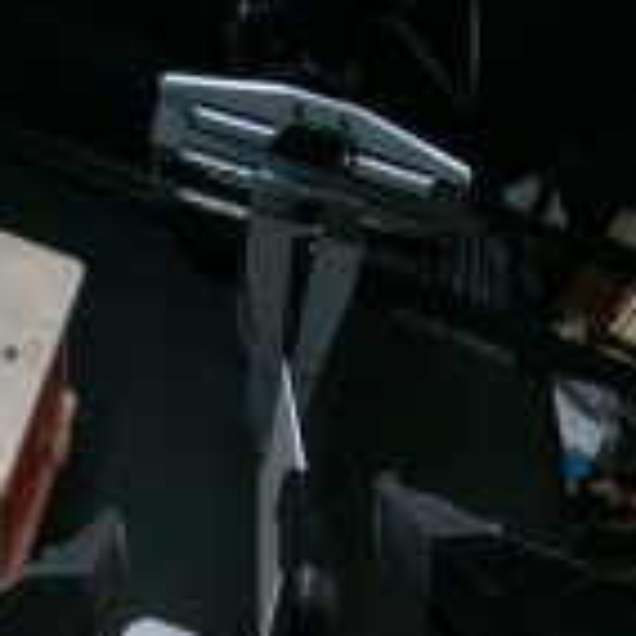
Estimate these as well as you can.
Q: At what distance from the camera does the surface at [620, 512] appear?
(A) 44.7cm
(B) 86.9cm
A: B
Q: distance camera the surface at [553, 2]
(A) 77.6cm
(B) 39.6cm
A: A
Q: Tell me how far into the scene the surface at [118, 230] sits, measured from the camera.
(A) 35.2cm
(B) 66.5cm
(C) 18.6cm
(D) 125.5cm
A: B
